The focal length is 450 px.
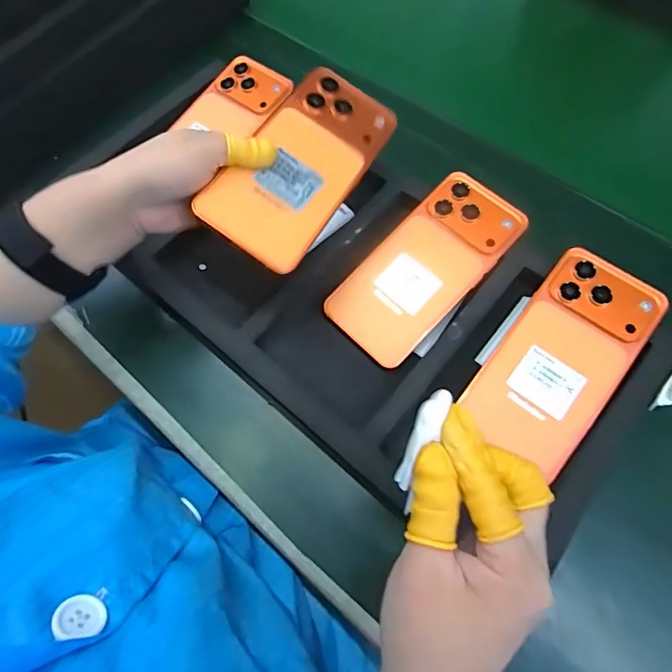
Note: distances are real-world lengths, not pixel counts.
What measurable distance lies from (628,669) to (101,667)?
307 mm

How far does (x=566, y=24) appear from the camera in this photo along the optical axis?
67.8 centimetres

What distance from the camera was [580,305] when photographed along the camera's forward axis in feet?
1.086

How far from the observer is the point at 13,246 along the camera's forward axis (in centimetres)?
25.5

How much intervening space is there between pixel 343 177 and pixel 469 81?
0.620 m

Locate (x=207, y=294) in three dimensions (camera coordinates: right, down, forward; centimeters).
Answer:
(-10.5, -3.5, 36.3)

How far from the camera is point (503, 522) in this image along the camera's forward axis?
18.5 cm

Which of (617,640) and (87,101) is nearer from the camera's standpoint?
(617,640)

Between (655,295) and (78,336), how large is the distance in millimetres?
441

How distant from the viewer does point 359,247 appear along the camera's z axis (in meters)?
0.361

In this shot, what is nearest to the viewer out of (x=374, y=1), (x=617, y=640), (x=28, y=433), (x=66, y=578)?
(x=66, y=578)

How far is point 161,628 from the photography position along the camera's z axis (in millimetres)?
202

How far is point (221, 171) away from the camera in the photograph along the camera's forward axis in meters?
0.280

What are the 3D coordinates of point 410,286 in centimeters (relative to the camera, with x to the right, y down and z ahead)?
(5.7, -4.0, 34.9)

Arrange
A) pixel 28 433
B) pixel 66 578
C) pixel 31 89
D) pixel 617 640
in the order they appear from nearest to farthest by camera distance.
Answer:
pixel 66 578
pixel 28 433
pixel 617 640
pixel 31 89

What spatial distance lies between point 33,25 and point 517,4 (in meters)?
0.685

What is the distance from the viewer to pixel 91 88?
1.379ft

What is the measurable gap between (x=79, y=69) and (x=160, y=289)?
252 millimetres

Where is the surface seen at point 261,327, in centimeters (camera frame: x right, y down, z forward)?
(-5.6, -0.8, 33.7)

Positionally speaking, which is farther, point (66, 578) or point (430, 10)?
point (430, 10)

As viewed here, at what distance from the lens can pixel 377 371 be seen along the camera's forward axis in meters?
0.338

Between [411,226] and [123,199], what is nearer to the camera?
[123,199]

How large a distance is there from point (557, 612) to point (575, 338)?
0.187 meters
